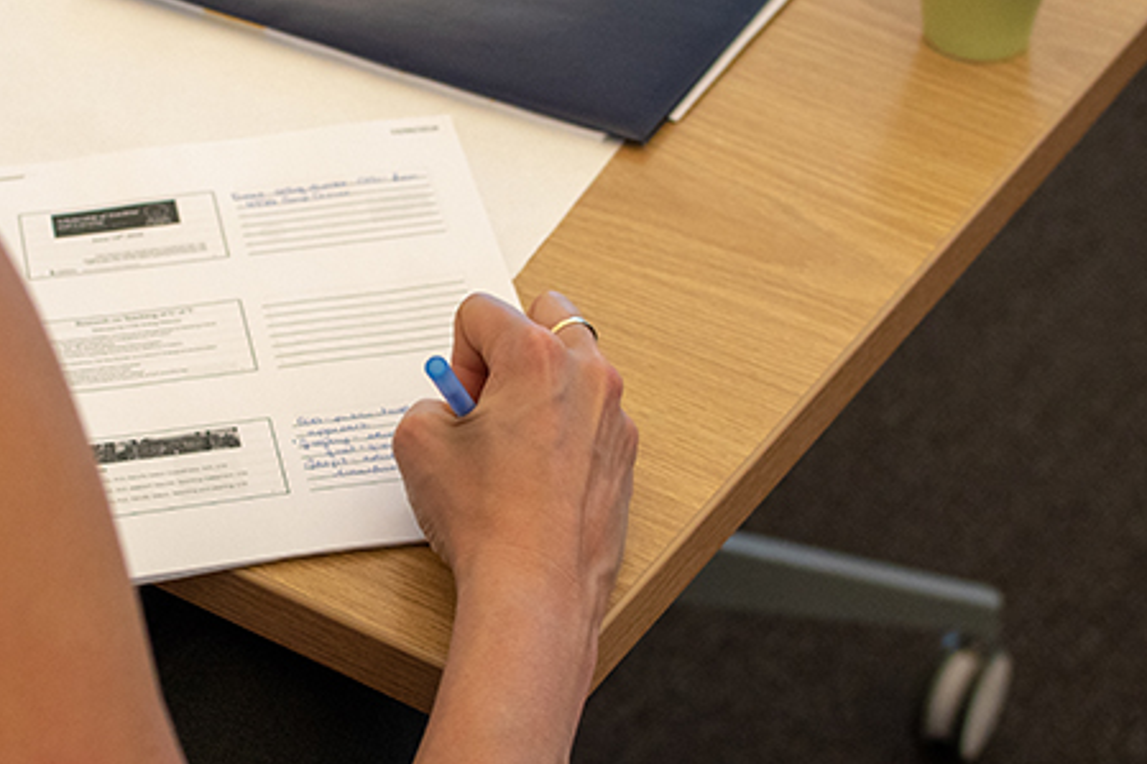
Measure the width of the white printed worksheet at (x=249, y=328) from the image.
About 182 millimeters.
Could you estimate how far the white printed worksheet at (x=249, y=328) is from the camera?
Close to 1004 millimeters.
